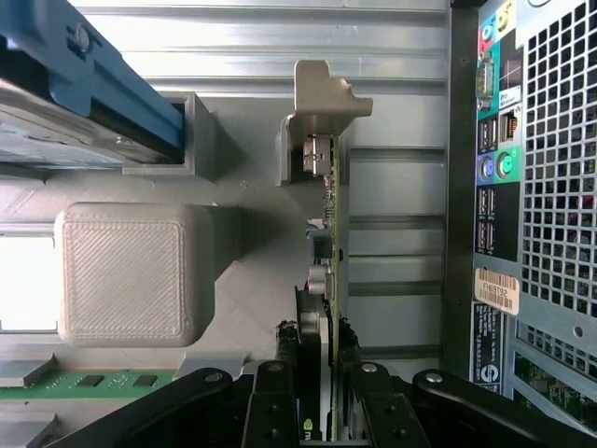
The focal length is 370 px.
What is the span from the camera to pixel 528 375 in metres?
0.19

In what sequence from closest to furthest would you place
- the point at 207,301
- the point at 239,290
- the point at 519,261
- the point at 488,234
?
the point at 207,301, the point at 519,261, the point at 488,234, the point at 239,290

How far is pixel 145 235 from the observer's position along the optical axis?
2.72 inches

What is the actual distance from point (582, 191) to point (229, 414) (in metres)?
0.14

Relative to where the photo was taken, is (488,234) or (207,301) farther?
(488,234)

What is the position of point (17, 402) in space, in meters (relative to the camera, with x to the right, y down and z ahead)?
(-0.141, 0.088, 0.183)

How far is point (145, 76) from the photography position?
208 mm

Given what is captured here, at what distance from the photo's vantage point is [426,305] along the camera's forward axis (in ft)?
0.72

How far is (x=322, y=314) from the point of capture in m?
0.14

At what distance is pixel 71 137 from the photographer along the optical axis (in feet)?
0.36

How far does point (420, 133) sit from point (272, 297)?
5.04 inches

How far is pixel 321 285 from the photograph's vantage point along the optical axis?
0.476 feet

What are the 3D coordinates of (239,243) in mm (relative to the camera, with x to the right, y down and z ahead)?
(-32, 8, 203)

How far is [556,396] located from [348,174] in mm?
146

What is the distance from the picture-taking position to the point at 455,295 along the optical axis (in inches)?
8.11

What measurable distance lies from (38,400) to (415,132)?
0.25 m

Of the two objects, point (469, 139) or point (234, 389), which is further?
point (469, 139)
